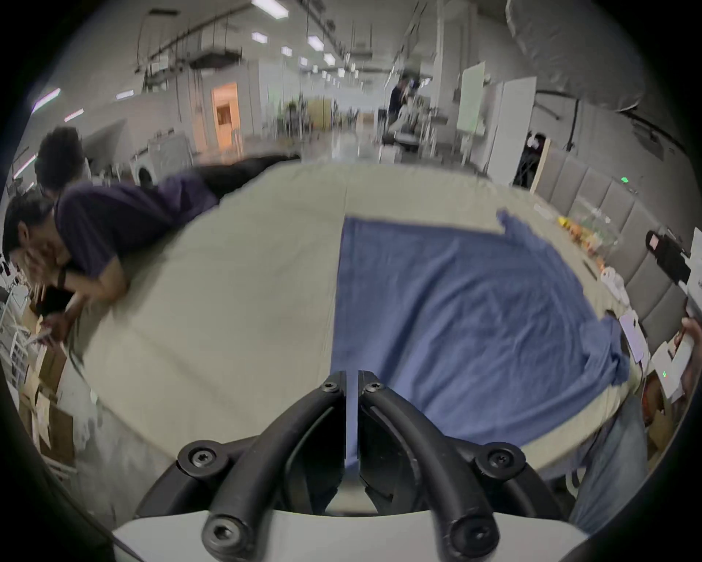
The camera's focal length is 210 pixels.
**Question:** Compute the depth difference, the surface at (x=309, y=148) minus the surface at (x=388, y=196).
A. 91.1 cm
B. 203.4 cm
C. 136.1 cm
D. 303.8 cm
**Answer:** D. 303.8 cm

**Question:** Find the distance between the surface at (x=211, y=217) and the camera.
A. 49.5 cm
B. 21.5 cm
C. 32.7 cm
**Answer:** A. 49.5 cm

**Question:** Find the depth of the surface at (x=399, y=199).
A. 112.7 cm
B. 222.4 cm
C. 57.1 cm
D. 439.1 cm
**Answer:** C. 57.1 cm

